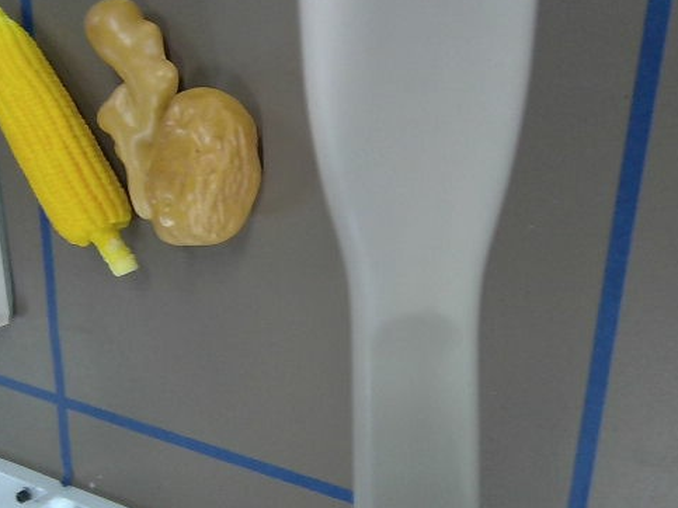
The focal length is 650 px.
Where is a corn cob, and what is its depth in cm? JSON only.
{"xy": [75, 184], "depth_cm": 42.2}
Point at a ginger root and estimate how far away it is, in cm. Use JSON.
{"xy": [187, 143], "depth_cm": 36.2}
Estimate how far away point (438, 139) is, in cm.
11.0
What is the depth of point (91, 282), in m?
0.48
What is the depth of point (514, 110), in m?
0.12
